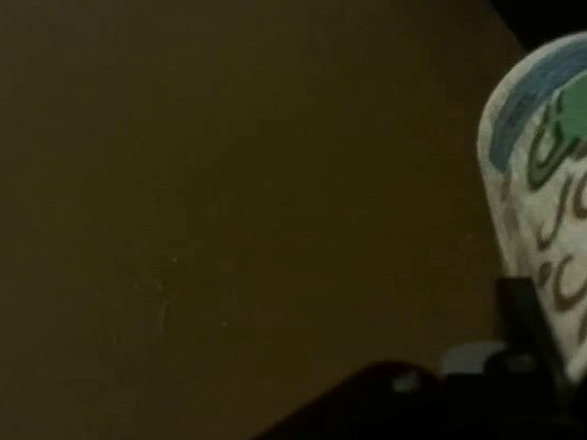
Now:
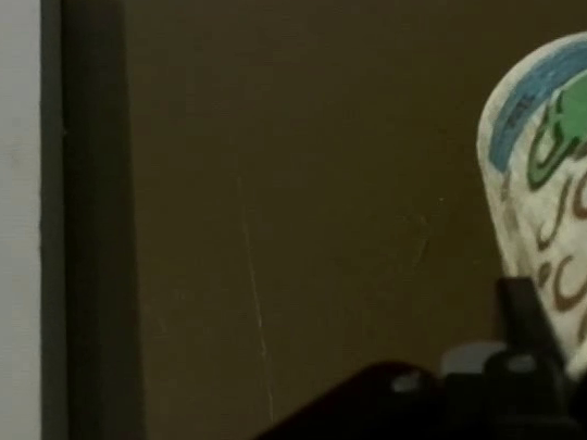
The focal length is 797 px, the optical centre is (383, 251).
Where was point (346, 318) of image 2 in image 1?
[86, 414]
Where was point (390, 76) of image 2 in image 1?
[96, 126]
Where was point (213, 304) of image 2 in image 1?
out of view
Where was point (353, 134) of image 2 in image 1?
[62, 196]
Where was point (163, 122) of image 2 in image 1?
out of view
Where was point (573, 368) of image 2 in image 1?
on the gripper
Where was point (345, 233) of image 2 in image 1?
[69, 313]
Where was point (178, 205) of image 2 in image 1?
out of view
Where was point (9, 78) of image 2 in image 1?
out of view
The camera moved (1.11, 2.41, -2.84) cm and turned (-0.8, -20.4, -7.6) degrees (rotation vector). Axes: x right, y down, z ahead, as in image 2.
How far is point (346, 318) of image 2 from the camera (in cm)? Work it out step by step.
Match in image 1: (86, 414)
Lens distortion: small
Corrected for the turn = (86, 414) rotated by (0.8, 20.4, 7.6) degrees = (365, 372)
Shift in y = 372 − 318 = 54 px
Pixels from centre = 372 − 251 = 121 px
Depth = (focal length × move down − pixels from centre × move ahead) / shift = (797 × 2.41 − 121 × (-2.84)) / 54 = (1920.77 − (-343.64)) / 54 = 2264.41 / 54 = 41.9 cm
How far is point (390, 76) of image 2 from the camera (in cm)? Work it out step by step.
Match in image 1: (96, 126)
Lens distortion: small
Corrected for the turn = (96, 126) rotated by (0.8, 20.4, 7.6) degrees = (409, 105)
Shift in y = 105 − 76 = 29 px
Pixels from centre = 105 − 251 = -146 px
Depth = (focal length × move down − pixels from centre × move ahead) / shift = (797 × 2.41 − (-146) × (-2.84)) / 29 = (1920.77 − 414.64) / 29 = 1506.13 / 29 = 51.9 cm
